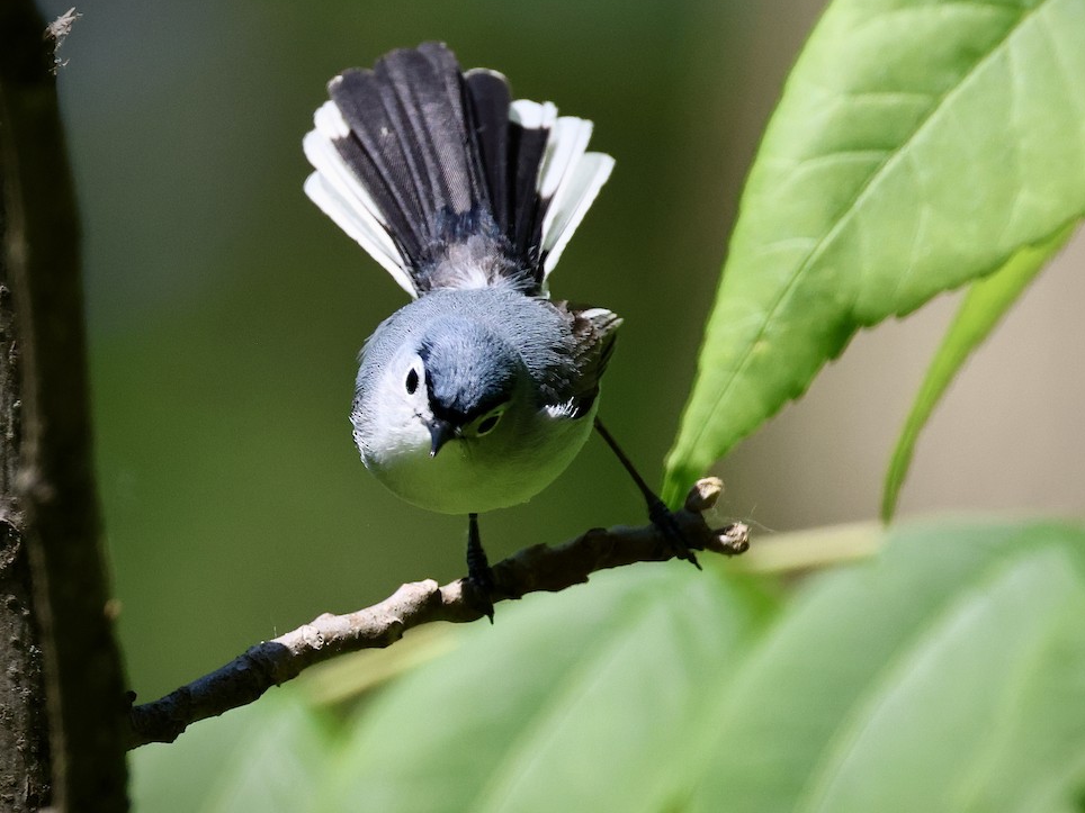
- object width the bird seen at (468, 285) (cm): 4
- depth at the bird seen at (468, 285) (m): 0.31
